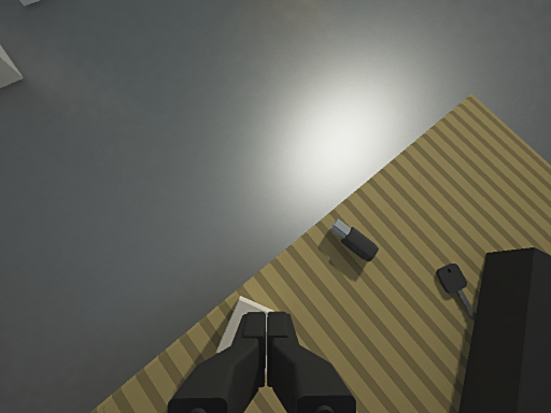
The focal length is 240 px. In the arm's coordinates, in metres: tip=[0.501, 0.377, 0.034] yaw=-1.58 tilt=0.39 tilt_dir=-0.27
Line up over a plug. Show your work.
Plug: at (354, 240)
Spot straight below the gripper: (261, 319)
Error right in the image ≈ 0.085 m
Error up in the image ≈ 0.059 m
Image right, in the arm's axes = (cos(yaw), sin(yaw)) = (cos(-1.58), sin(-1.58)) = (-0.009, -1.000)
Image up, in the arm's axes = (-sin(yaw), cos(yaw)) = (1.000, -0.009)
Move = error right · image right + error up · image up = 0.085 · (-0.009, -1.000) + 0.059 · (1.000, -0.009) = (0.058, -0.086) m
Goal = tip + move = (0.501, 0.377) + (0.058, -0.086) = (0.559, 0.291) m
Length of the move = √(0.058² + (-0.086)²) = 0.104 m
Lined up before the move (within 0.02 m)? 0.104 ≥ 0.02, so no
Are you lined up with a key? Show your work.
Key: at (455, 284)
Spot straight below the gripper: (261, 319)
Error right in the image ≈ 0.183 m
Error up in the image ≈ 0.019 m
Image right, in the arm's axes = (cos(yaw), sin(yaw)) = (cos(-1.58), sin(-1.58)) = (-0.009, -1.000)
Image up, in the arm's axes = (-sin(yaw), cos(yaw)) = (1.000, -0.009)
Move = error right · image right + error up · image up = 0.183 · (-0.009, -1.000) + 0.019 · (1.000, -0.009) = (0.017, -0.183) m
Goal = tip + move = (0.501, 0.377) + (0.017, -0.183) = (0.518, 0.194) m
Length of the move = √(0.017² + (-0.183)²) = 0.184 m
Lined up (within 0.02 m)? 0.184 ≥ 0.02, so no
